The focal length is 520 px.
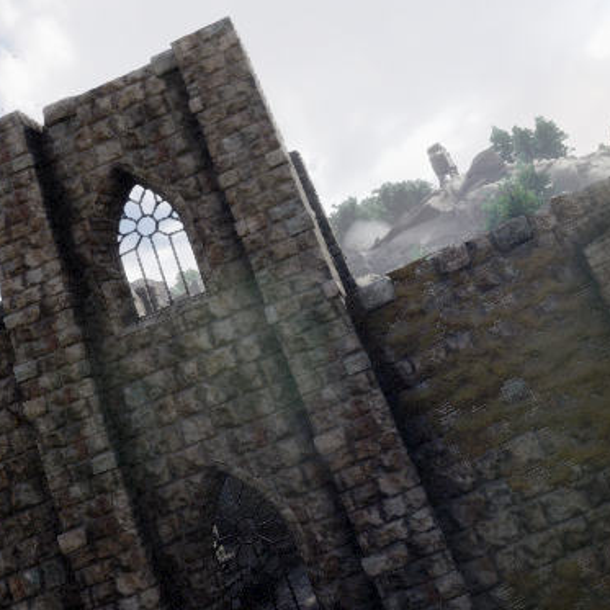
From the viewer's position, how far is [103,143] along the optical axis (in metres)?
10.5

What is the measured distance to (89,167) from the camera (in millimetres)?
10511

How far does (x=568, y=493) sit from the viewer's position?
855 cm

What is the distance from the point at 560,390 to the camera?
8.67 m

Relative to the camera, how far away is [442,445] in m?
8.94

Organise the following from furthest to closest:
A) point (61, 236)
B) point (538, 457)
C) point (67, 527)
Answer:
point (61, 236)
point (67, 527)
point (538, 457)

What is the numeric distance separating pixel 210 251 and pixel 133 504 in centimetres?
459

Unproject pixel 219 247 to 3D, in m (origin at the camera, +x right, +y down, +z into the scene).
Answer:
(-1.59, -1.11, 9.88)

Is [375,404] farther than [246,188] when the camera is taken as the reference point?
No

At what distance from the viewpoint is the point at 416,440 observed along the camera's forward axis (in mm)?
9029

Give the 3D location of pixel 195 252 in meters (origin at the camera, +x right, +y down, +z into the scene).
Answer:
(-2.10, -1.05, 10.19)

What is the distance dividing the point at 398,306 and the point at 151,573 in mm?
6061

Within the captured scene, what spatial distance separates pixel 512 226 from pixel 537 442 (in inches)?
143

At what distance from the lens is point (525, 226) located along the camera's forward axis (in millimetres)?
8886

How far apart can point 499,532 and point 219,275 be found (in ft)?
21.1

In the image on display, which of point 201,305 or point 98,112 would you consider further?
point 98,112

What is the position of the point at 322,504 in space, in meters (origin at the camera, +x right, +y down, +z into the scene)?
(0.33, 3.32, 9.18)

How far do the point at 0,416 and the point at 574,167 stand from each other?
79.7 metres

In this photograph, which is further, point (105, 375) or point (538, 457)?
point (105, 375)

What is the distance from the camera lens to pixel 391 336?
921 centimetres

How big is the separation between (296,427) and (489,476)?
330 centimetres

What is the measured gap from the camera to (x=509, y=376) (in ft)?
28.9

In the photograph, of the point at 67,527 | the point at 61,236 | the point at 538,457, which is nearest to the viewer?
the point at 538,457
